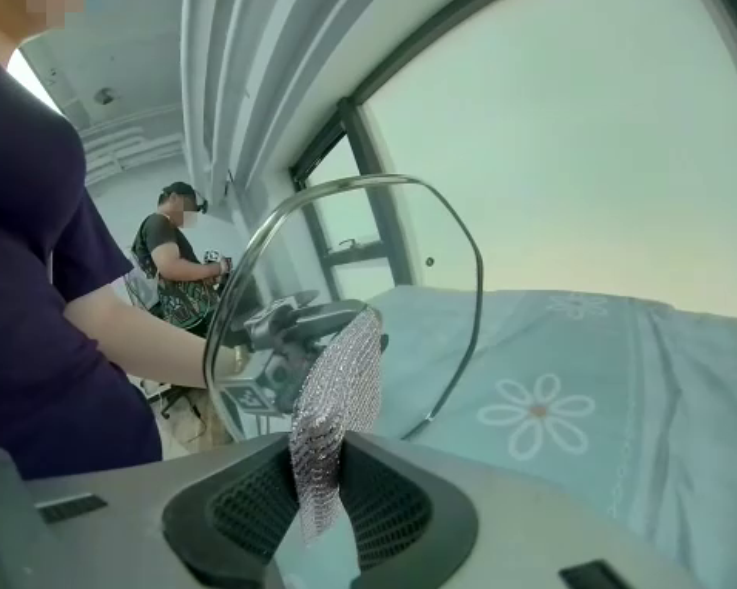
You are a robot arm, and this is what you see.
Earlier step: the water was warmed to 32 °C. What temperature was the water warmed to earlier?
32 °C
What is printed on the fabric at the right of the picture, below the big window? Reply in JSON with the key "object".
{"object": "flower"}
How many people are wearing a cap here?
Just one
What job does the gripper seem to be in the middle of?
Scrubbing a glass lid
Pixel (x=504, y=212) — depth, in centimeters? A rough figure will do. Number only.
91
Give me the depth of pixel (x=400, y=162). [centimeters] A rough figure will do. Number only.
121
